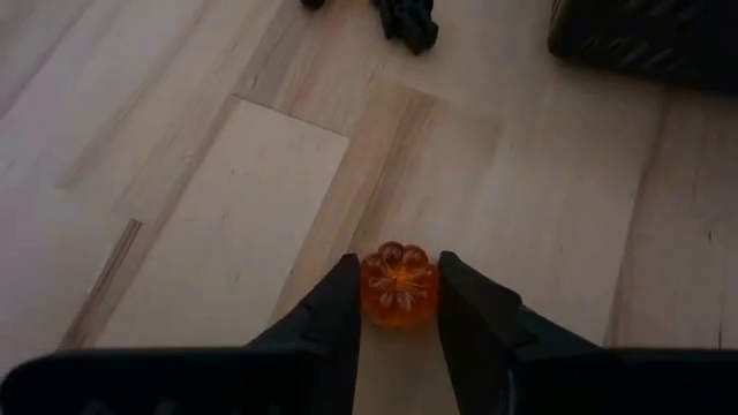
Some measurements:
What is the direct line distance between the surface at (491, 226) and the surface at (123, 153) (mm)? Digits only. 122
Quick one: depth of the surface at (512, 175) (mm)? Digits only. 121
What depth would a depth sensor at the camera report for the surface at (647, 195) (mm)? Digits only. 120
The surface at (123, 153) closer than 51 mm to the lens? no
Depth estimate for the surface at (89, 208), please. Measure in mm. Digits only. 118
camera to the surface at (491, 226) distance pls
Measure in mm. Digits only. 117
From where this photo was taken, how far away is the surface at (588, 67) (mm)? Digits only. 132
For the log: distance between the surface at (588, 67) and the surface at (647, 195) (mm)? Digits only. 49
